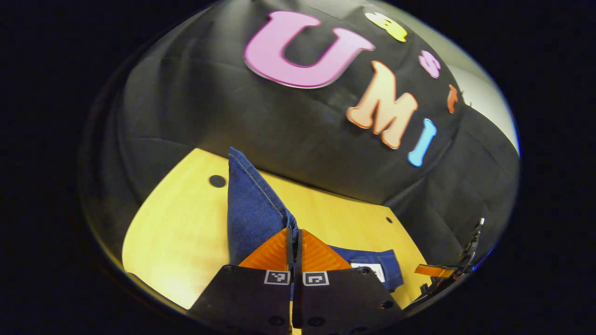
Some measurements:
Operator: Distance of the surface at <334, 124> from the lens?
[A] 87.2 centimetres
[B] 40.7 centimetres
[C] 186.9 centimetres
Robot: [B]
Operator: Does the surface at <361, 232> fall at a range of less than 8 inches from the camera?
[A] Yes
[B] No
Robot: [B]
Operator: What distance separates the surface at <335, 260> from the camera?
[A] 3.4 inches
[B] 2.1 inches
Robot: [A]
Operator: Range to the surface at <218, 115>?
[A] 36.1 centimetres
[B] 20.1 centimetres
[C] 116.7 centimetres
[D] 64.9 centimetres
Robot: [A]
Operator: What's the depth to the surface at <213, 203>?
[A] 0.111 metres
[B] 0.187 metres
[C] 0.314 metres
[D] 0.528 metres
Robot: [C]
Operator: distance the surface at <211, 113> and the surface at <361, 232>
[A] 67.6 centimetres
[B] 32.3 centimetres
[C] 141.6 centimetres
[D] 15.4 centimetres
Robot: [A]
